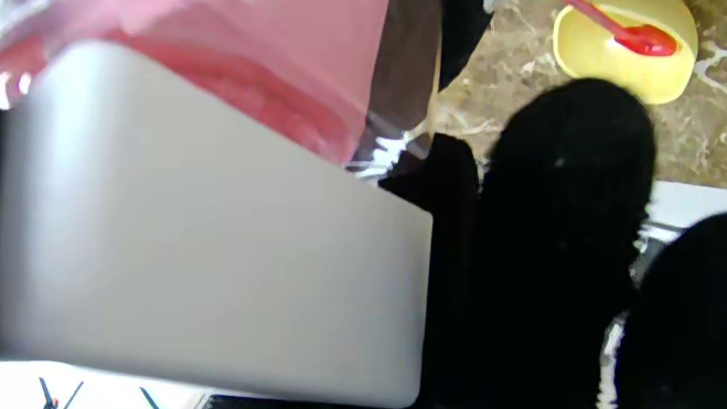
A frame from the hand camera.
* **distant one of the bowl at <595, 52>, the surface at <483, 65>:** the surface at <483, 65>
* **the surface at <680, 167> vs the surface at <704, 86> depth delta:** 11.7cm
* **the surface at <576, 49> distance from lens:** 47.8cm
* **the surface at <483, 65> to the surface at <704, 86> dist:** 19.7cm
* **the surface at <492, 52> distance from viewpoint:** 59.9cm
